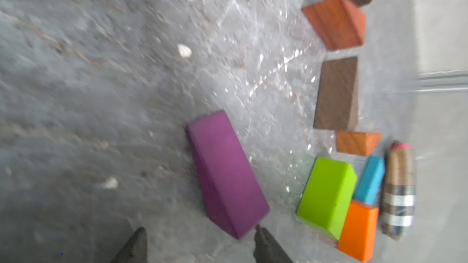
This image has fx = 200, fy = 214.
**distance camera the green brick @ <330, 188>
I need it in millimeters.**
The camera is 182 millimeters from the green brick @ <330, 188>.

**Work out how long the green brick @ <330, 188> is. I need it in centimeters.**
Somewhere around 6.2 centimeters.

